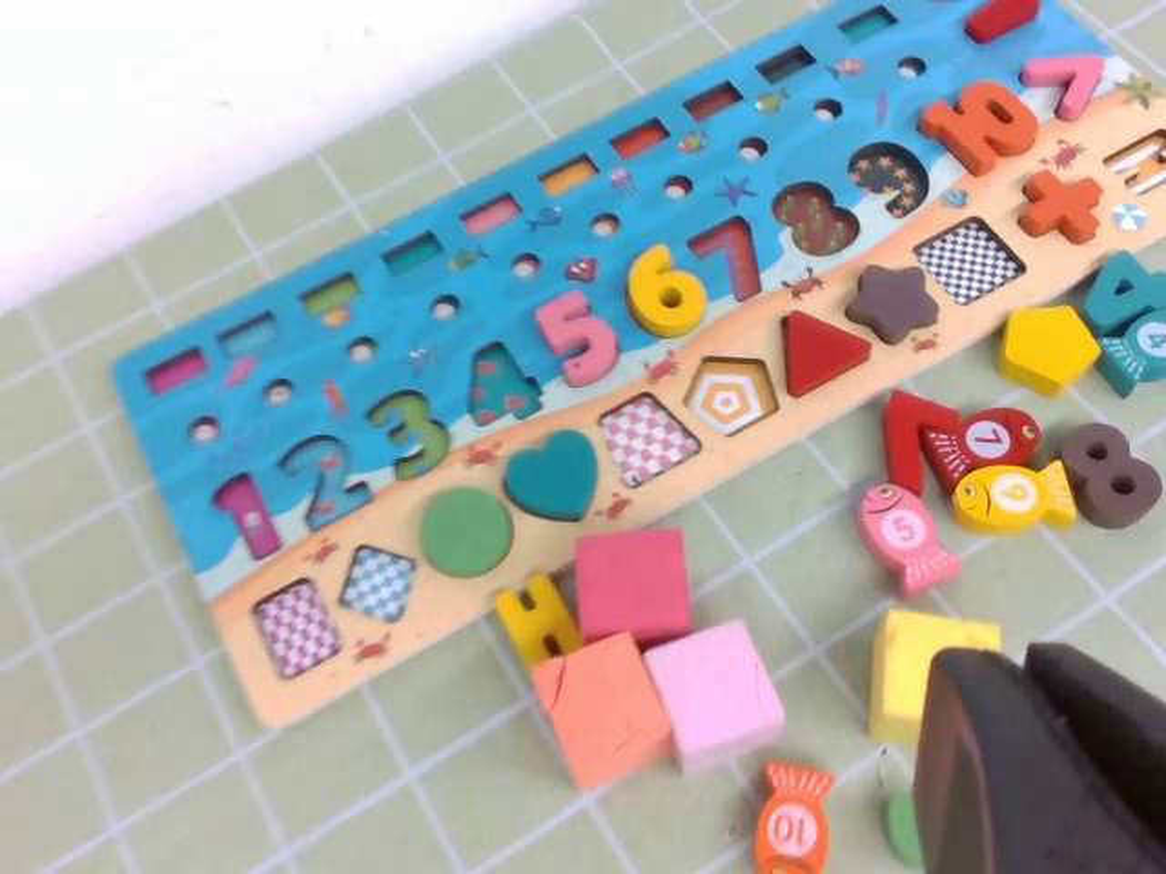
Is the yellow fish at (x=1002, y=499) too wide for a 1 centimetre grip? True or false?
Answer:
True.
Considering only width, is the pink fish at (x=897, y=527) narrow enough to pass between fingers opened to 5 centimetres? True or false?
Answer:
True.
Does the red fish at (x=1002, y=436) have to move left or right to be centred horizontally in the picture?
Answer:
Left.
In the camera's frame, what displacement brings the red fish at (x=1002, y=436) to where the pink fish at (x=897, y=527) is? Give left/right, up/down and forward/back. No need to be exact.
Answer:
Left 4 centimetres, down 3 centimetres and back 1 centimetre.
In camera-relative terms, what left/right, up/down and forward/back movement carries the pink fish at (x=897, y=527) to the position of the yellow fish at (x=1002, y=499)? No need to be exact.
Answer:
Right 4 centimetres, up 1 centimetre and forward 0 centimetres.
